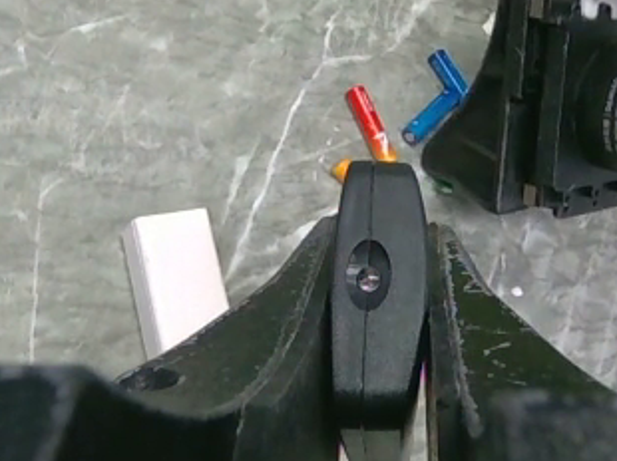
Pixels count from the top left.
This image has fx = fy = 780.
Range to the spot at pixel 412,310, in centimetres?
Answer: 10.4cm
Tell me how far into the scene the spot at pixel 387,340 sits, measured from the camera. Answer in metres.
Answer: 0.104m
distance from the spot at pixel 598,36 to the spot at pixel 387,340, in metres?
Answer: 0.239m
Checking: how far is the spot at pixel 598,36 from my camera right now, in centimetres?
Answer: 29.6cm
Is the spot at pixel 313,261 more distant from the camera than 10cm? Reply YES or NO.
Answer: YES
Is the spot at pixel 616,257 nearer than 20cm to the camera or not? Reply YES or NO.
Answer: NO
